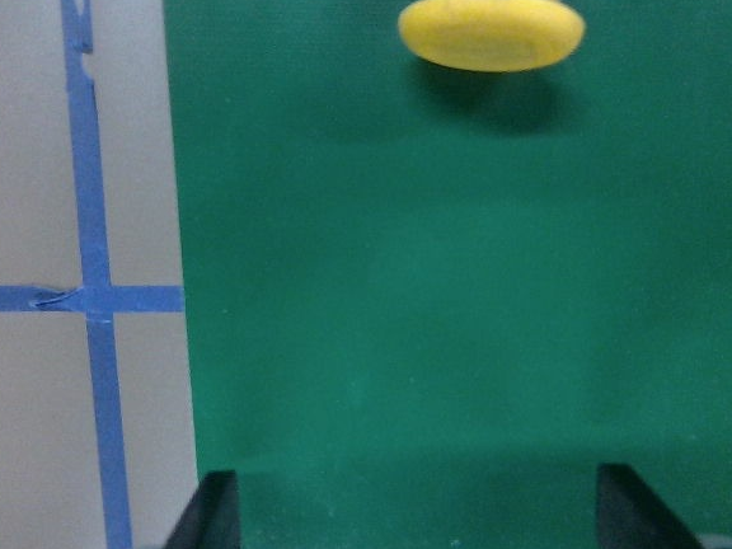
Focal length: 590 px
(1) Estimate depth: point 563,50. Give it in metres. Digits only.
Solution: 0.128
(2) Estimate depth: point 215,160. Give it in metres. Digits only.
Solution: 0.145
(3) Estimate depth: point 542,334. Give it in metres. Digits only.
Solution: 0.153
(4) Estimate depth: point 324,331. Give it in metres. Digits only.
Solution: 0.152
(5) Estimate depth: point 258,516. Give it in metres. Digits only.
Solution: 0.159
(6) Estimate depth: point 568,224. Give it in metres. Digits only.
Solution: 0.148
